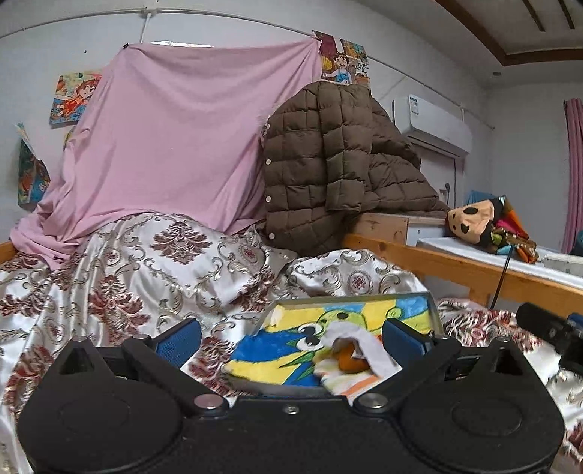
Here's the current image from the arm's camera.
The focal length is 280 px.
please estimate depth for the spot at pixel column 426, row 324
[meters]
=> It's about 0.473 m away.
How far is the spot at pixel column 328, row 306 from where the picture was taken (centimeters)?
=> It's roughly 60.3 cm from the lens.
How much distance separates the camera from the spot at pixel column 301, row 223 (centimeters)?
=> 93.0 cm or so.
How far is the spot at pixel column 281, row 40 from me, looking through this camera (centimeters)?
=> 125.4 cm or so.
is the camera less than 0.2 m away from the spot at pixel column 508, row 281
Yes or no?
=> No.
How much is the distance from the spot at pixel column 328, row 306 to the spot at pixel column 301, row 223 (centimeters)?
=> Roughly 38.6 cm.
